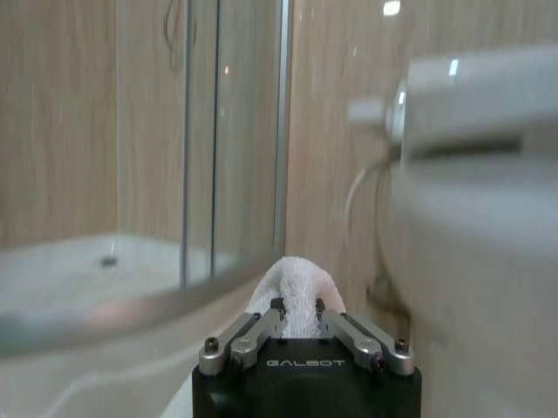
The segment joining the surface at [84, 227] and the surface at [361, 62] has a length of 112.8 cm.
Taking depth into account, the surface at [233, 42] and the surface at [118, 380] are 77.9 cm apart.
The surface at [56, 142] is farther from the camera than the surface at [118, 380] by 53.8 cm.
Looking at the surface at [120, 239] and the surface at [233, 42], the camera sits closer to the surface at [233, 42].
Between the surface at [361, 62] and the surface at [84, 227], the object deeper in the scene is the surface at [84, 227].
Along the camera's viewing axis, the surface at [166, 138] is 107.7 cm out.
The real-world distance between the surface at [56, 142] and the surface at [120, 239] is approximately 34.2 cm.
